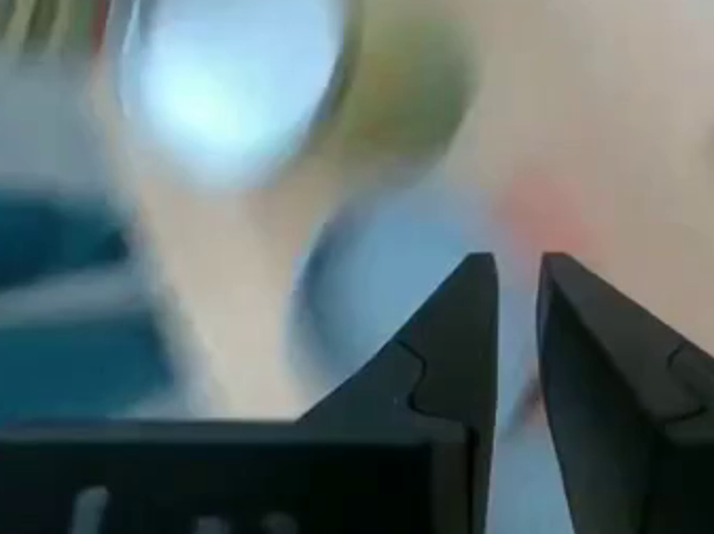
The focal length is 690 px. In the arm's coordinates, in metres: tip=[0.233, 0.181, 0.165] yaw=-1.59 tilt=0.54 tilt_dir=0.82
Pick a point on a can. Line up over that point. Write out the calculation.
Can: at (278, 70)
Going straight down, the gripper lands at: (657, 211)
Gap right in the image ≈ -0.073 m
Gap up in the image ≈ 0.041 m
Image right, in the arm's axes = (cos(yaw), sin(yaw)) = (cos(-1.59), sin(-1.59)) = (-0.019, -1.000)
Image up, in the arm's axes = (-sin(yaw), cos(yaw)) = (1.000, -0.019)
Move = gap right × image right + gap up × image up = -0.073 × (-0.019, -1.000) + 0.041 × (1.000, -0.019) = (0.042, 0.072) m
Target = tip + move = (0.233, 0.181) + (0.042, 0.072) = (0.275, 0.253) m
Length of the move = √(0.042² + 0.072²) = 0.083 m
Lined up before moving (within 0.02 m)? 0.083 ≥ 0.02, so no
